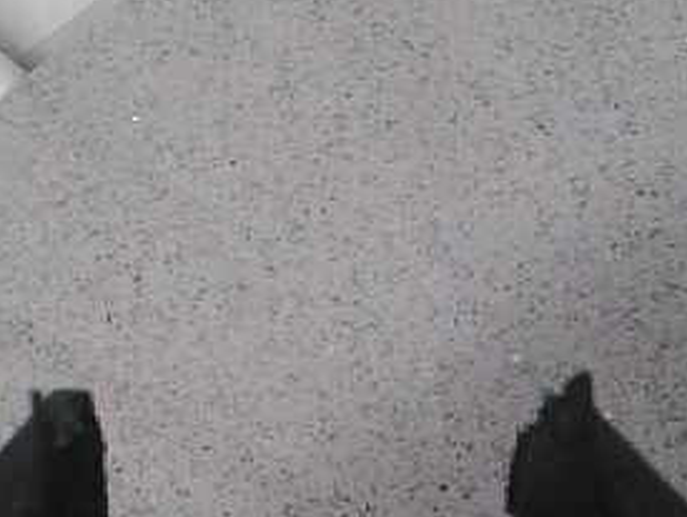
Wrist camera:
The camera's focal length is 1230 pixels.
Of the point at (174, 219) and the point at (680, 460), the camera is closer to the point at (680, 460).
From the point at (151, 490) to the point at (633, 420) it is 178 millimetres.
Along the camera's viewing axis, the point at (633, 420) is 426 millimetres out.
